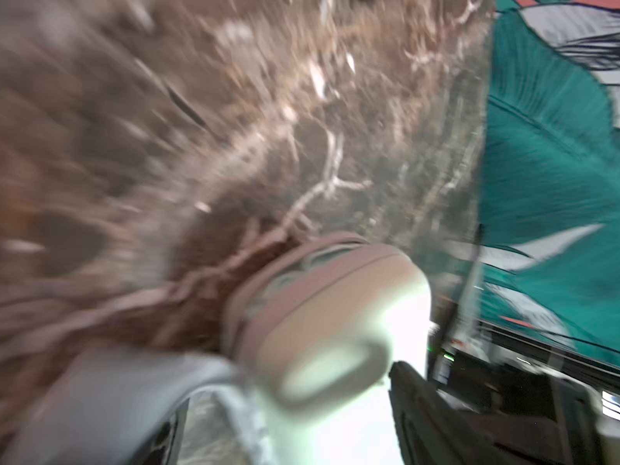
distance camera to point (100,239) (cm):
6.8
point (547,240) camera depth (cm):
54.3
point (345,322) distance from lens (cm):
8.8
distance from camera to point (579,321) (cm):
59.4
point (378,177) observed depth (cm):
19.0
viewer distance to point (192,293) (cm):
9.3
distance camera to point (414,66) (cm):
20.7
